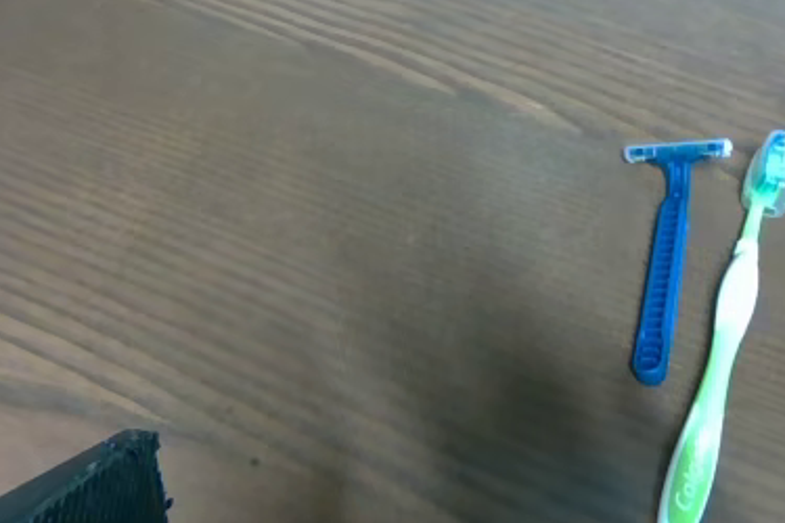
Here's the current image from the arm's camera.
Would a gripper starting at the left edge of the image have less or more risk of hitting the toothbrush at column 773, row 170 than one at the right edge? Less
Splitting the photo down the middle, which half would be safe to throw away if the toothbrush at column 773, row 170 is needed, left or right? Left
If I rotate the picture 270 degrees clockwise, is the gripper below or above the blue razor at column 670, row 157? Below
